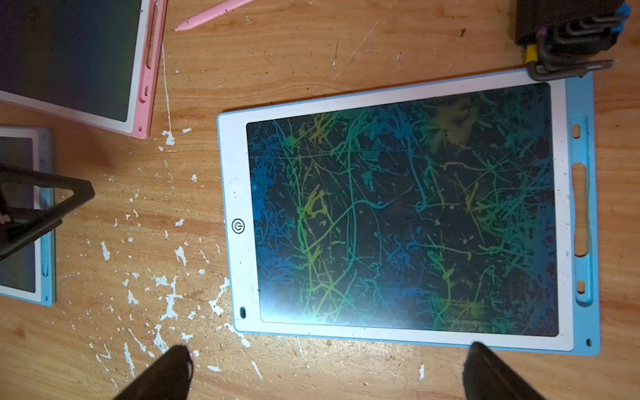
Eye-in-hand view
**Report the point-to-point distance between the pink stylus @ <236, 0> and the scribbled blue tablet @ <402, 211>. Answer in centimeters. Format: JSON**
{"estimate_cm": 22.3}

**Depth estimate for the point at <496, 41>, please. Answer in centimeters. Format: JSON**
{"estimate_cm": 20.1}

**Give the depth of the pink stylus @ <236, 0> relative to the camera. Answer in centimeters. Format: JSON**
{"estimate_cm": 25.7}

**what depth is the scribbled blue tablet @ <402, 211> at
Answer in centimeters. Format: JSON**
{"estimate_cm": 22.6}

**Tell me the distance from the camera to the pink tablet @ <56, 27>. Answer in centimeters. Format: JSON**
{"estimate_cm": 32.0}

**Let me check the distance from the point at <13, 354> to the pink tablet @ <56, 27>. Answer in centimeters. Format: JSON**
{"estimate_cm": 37.4}

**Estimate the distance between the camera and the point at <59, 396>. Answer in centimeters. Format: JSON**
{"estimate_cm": 35.8}

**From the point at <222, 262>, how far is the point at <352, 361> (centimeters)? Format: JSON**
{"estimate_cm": 14.4}

